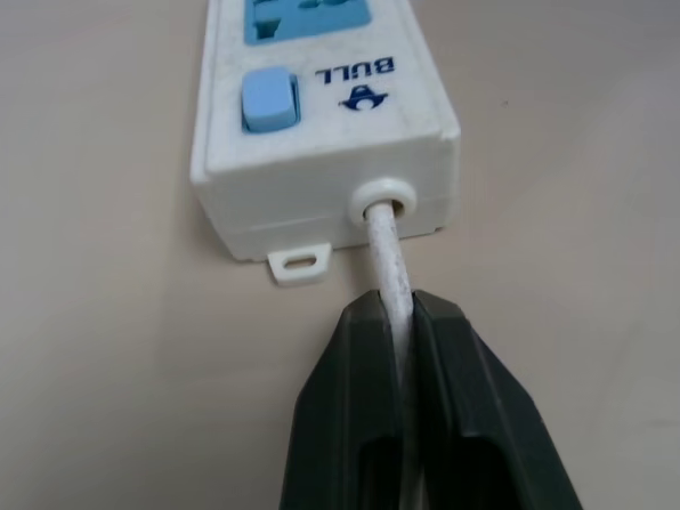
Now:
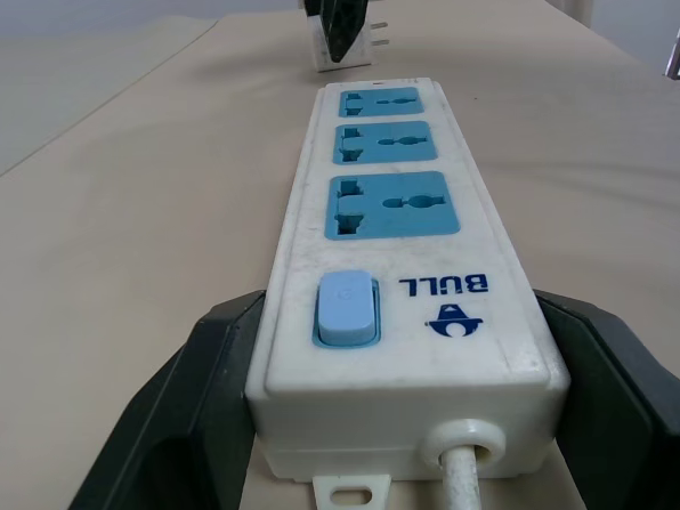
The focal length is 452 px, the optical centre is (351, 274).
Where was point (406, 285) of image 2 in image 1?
[322, 75]
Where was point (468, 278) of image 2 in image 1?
[377, 62]
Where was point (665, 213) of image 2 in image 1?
out of view
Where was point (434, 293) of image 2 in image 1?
[346, 79]
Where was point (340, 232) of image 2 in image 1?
[259, 37]
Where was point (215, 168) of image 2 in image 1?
out of view
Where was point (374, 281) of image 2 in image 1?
[293, 76]
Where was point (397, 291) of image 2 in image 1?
[314, 81]
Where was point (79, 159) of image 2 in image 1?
out of view
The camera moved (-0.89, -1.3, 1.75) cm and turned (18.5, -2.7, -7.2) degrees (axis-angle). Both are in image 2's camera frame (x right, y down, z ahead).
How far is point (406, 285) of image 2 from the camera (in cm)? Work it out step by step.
In image 1: (322, 75)
Lens distortion: small
With the camera's turn undone = (322, 75) rotated by (-18.5, 2.7, 7.2) degrees = (359, 232)
Disparity in y = 232 - 285 = -53 px
Pixels from centre = 232 - 274 = -42 px
Depth = (focal length · move down - pixels from centre · move ahead) / disparity = (452 · (-1.3) - (-42) · 1.75) / (-53) = (-587.6 - (-73.5)) / (-53) = -514.1 / (-53) = 9.7 cm
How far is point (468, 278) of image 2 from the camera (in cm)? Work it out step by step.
In image 1: (377, 62)
Lens distortion: small
With the camera's turn undone = (377, 62) rotated by (-18.5, 2.7, 7.2) degrees = (411, 226)
Disparity in x = 411 - 468 = -57 px
Pixels from centre = 411 - 351 = 60 px
Depth = (focal length · move right - pixels from centre · move ahead) / disparity = (452 · (-0.89) - 60 · 1.75) / (-57) = (-402.28 - 105) / (-57) = -507.28 / (-57) = 8.9 cm
